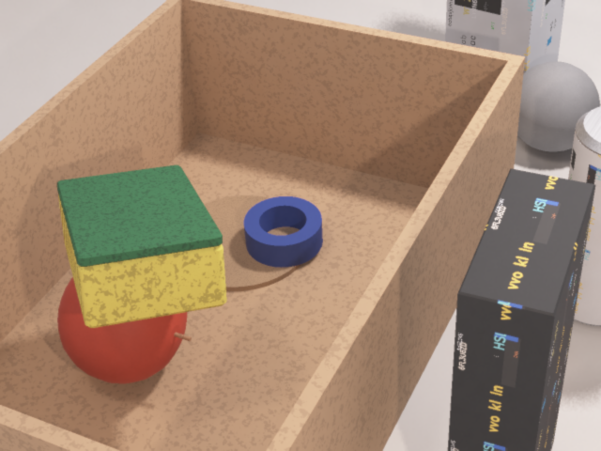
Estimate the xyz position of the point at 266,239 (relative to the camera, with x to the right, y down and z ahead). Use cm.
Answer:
(-2.3, 0.9, 68.9)

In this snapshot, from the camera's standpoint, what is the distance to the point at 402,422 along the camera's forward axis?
1.963 feet

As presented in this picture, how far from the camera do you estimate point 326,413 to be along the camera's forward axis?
0.472 metres

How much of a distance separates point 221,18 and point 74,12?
305 millimetres

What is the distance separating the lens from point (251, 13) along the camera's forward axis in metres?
0.737

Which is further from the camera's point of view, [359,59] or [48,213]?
[359,59]

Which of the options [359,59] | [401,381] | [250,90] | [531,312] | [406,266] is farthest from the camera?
[250,90]

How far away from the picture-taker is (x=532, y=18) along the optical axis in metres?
0.772

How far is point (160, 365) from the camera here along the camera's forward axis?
0.604 metres

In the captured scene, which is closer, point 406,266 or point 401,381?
point 406,266

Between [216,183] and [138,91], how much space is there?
0.301 feet

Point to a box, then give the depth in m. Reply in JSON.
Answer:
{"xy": [518, 316], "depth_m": 0.413}

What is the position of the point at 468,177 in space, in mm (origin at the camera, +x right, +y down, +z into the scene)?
(97, -28, 609)

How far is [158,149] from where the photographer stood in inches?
30.68

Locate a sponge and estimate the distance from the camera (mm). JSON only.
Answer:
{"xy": [140, 245], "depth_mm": 517}

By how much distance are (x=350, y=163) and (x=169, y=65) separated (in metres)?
0.151

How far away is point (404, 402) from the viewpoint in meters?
0.602

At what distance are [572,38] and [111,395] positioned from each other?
1.746ft

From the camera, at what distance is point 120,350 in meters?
0.582

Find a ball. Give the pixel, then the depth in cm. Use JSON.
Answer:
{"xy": [554, 104], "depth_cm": 74.7}
